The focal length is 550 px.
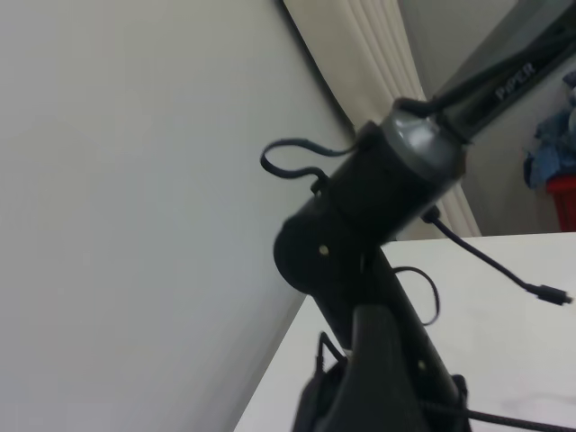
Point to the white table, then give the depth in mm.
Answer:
(504, 351), 649 mm

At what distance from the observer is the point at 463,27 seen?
1.097 meters

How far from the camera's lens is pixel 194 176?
0.746 metres

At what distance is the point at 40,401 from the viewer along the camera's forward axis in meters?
0.563

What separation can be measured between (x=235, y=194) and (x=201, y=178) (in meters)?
0.073

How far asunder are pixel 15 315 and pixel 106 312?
10.4cm

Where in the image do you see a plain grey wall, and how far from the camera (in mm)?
(135, 207), 663 mm

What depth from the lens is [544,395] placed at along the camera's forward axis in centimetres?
59.0

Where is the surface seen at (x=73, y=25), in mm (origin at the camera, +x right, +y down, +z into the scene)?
(-239, -214, 603)

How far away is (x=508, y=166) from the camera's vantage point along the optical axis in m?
1.267

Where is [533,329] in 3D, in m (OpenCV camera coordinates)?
(0.280, 0.125, 0.653)

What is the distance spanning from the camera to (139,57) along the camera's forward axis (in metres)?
0.675

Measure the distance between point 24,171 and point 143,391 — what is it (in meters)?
0.293

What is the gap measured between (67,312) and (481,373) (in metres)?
0.466

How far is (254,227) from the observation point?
0.846 m

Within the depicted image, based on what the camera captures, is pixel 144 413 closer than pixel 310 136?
Yes

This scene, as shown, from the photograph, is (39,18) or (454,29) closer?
(39,18)

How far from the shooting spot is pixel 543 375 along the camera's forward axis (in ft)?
1.990

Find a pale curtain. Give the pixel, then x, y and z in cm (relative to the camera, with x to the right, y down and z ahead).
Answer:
(369, 63), at (12.8, -27.2, 94.2)

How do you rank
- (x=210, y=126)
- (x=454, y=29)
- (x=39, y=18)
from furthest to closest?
(x=454, y=29) → (x=210, y=126) → (x=39, y=18)
